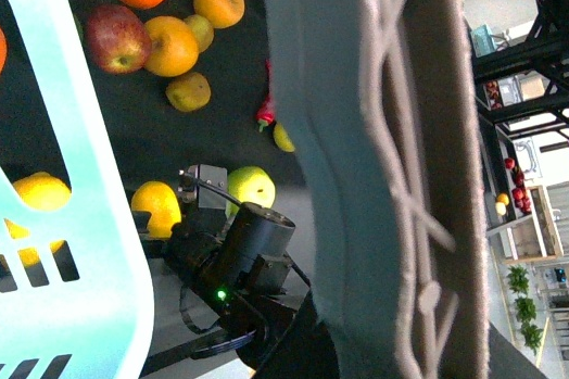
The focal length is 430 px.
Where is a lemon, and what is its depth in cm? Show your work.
Position in the image: (154, 198)
Opposite edges: (142, 186), (172, 226)
Span in pixels = √((172 - 142)² + (226 - 186)²) = 50 px
Actual span ≈ 6.1 cm
Depth = focal length × actual span / span in pixels = 430 × 6.1 / 50 = 52.5 cm
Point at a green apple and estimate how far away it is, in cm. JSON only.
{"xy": [251, 184], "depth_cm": 64.1}
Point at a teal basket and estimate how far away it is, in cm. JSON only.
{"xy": [70, 330], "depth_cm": 20.7}
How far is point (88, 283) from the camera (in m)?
0.211
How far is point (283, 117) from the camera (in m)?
0.068
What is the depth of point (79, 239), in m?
0.210
